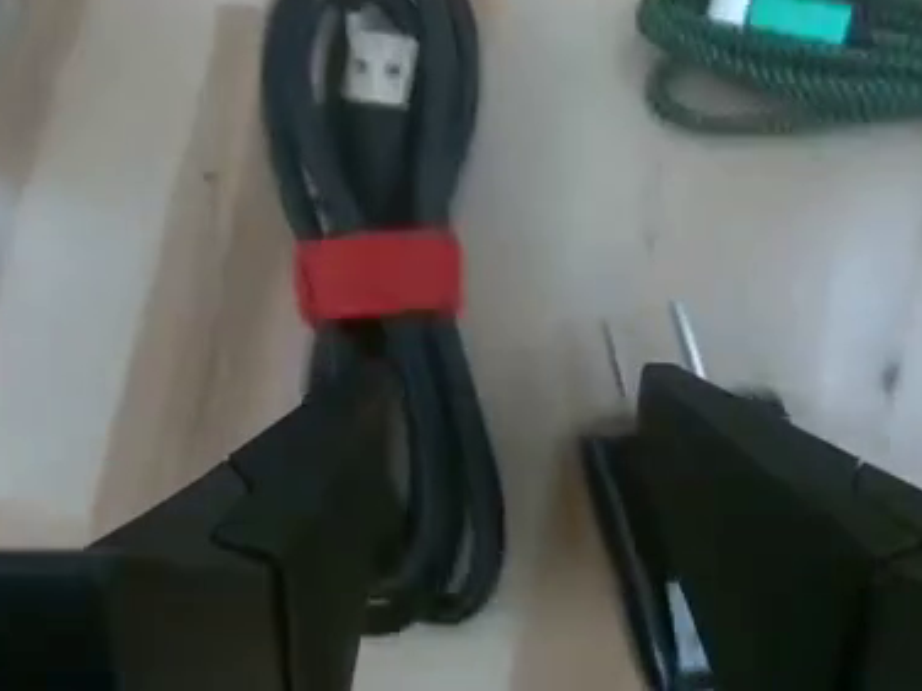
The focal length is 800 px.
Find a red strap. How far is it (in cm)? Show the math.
Location: (381, 273)
Edge pixels: (298, 281), (459, 270)
Span in pixels = √((459 − 298)² + (281 − 270)²) = 161 px
Real span ≈ 2.7 cm
Distance = focal length × real span ÷ span in pixels = 800 × 2.7 ÷ 161 = 13.4 cm
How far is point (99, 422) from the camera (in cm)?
16.0
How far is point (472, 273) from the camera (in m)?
0.155
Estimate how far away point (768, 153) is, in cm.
15.1
